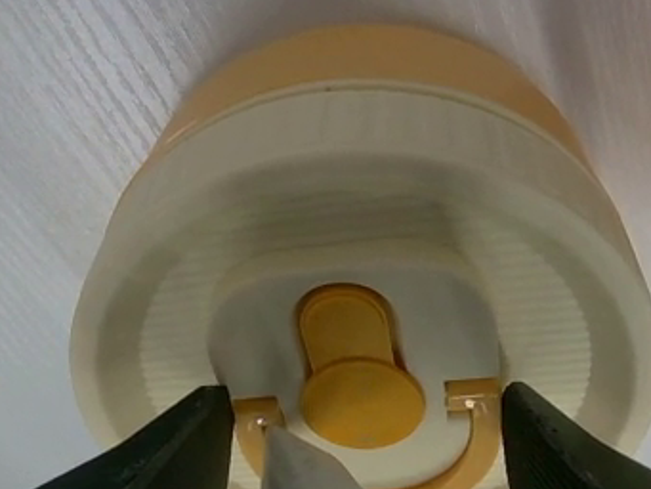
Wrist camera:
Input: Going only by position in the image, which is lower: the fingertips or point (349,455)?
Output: point (349,455)
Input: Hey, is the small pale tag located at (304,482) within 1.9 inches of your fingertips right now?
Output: yes
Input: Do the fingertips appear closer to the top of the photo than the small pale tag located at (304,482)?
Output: yes
